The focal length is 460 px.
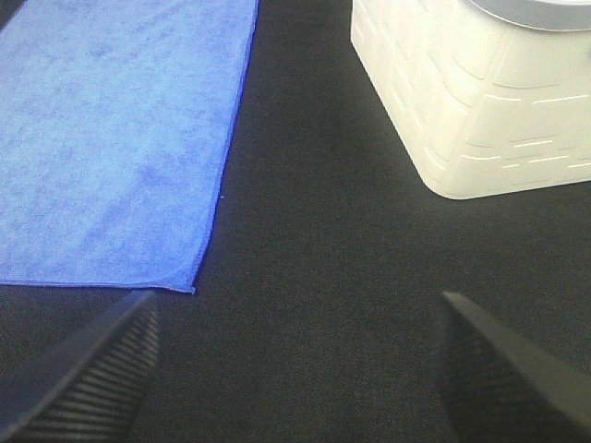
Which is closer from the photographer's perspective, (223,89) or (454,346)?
(454,346)

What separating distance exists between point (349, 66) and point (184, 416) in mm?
435

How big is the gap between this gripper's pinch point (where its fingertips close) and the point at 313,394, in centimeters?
23.7

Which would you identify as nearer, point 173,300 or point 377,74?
point 173,300

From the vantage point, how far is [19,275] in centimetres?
38.3

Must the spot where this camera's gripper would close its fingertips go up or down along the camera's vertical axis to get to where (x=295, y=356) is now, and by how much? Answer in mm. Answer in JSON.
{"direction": "down", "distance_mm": 83}

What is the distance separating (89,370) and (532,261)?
0.406 m

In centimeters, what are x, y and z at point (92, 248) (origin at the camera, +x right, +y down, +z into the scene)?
(-17.5, 3.7, 40.0)

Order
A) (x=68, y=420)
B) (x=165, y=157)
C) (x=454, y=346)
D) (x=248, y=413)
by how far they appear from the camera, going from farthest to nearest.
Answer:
(x=165, y=157), (x=248, y=413), (x=454, y=346), (x=68, y=420)

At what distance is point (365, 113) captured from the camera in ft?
1.726

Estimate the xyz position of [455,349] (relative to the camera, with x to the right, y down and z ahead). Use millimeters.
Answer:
(37, 33, 106)

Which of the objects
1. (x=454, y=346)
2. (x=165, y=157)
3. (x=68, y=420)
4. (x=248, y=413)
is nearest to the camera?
(x=68, y=420)

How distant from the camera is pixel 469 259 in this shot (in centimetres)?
40.7

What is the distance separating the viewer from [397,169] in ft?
1.551

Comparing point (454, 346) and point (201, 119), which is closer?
point (454, 346)

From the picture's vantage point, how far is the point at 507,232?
0.426m

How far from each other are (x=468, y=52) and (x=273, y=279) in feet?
0.749

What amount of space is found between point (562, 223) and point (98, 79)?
50.7cm

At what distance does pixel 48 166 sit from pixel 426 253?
0.366 metres

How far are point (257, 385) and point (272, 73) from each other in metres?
0.372

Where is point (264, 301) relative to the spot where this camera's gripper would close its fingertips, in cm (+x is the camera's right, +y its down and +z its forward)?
(-2.6, 4.7, 25.7)

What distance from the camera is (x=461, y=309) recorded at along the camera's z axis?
0.105 m

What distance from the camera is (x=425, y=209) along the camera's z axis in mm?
441

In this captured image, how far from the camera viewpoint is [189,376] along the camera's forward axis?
0.339m

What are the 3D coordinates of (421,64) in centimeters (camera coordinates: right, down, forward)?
(10.9, -12.2, 40.1)

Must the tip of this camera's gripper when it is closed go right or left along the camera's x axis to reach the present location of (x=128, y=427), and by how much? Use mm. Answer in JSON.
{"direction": "left", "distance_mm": 37}

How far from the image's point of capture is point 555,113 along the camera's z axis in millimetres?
353
